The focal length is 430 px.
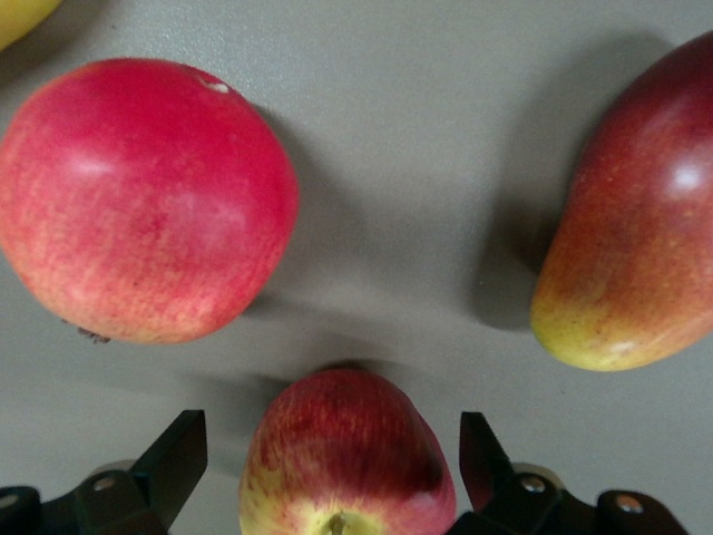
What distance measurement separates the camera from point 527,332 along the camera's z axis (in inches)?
7.34

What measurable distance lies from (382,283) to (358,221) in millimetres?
28

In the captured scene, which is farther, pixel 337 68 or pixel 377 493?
pixel 337 68

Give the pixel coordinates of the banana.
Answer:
[17,15]

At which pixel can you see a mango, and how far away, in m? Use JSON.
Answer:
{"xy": [635, 223], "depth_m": 0.126}

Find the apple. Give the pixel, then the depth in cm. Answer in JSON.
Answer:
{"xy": [347, 457], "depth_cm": 12.7}

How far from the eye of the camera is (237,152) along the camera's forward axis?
0.104m

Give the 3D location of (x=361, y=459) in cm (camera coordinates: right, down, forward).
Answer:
(0.0, 5.5, 12.7)

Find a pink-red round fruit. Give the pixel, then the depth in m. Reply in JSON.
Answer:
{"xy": [146, 201], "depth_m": 0.093}

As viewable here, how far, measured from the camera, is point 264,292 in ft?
0.573

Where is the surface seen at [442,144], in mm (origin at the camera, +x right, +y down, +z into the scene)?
(31, -48, 163)

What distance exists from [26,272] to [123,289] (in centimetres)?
2.3

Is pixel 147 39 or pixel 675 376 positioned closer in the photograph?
pixel 147 39

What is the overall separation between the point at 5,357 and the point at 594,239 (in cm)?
22.7

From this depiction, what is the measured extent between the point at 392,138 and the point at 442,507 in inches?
5.04

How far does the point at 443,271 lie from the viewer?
0.177 meters

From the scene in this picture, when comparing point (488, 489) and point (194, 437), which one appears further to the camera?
point (194, 437)

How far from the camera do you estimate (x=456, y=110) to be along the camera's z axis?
0.526 ft

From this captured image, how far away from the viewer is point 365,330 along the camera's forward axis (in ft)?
0.597

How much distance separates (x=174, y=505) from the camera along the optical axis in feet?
0.414

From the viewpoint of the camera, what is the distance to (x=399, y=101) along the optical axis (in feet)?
0.520
